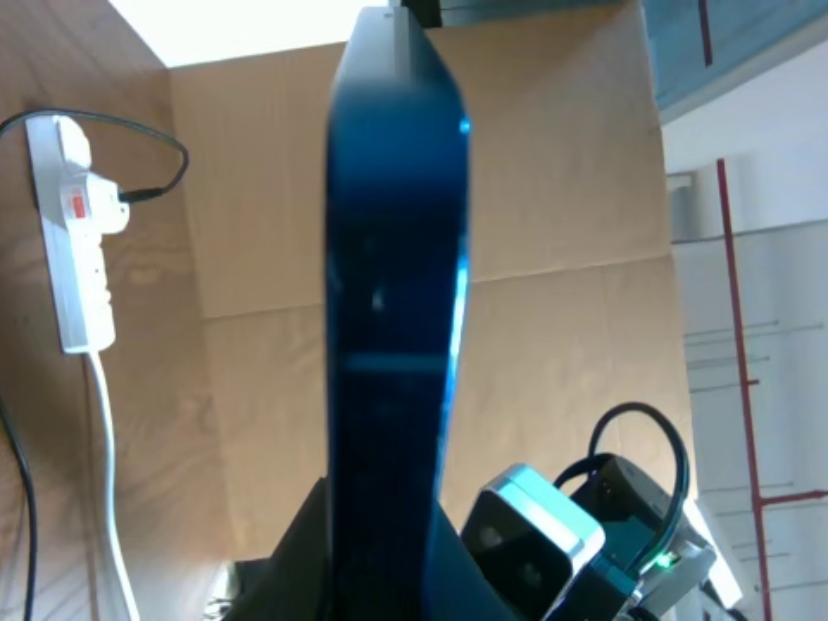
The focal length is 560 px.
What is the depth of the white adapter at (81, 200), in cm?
49.2
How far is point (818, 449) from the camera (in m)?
3.086
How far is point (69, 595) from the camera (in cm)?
44.7
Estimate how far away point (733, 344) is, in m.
3.080
